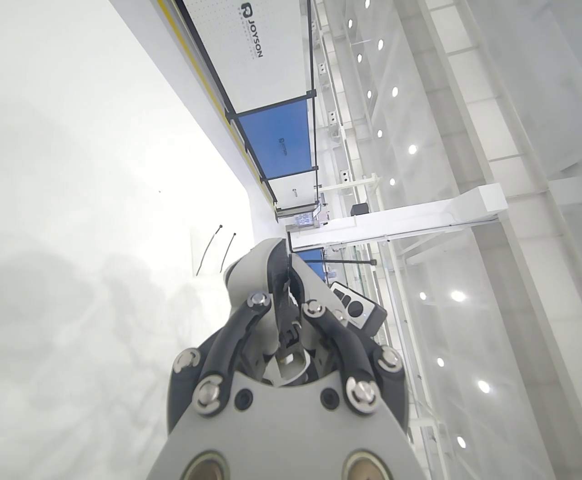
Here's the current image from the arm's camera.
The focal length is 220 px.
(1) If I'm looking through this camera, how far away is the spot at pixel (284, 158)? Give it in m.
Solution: Somewhere near 2.76 m.
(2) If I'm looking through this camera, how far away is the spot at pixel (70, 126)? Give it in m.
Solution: Somewhere near 0.18 m.
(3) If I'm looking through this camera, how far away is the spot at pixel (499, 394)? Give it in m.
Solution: Somewhere near 2.65 m.
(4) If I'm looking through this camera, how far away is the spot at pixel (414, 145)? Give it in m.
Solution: Somewhere near 3.66 m.
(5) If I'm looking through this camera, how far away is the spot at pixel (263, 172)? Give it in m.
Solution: Somewhere near 3.02 m.
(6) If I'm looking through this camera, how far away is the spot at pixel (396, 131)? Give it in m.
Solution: Somewhere near 4.02 m.
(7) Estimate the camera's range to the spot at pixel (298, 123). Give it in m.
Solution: The camera is 2.21 m from the spot at pixel (298, 123).
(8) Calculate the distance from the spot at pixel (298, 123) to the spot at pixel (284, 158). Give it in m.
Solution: 0.59 m
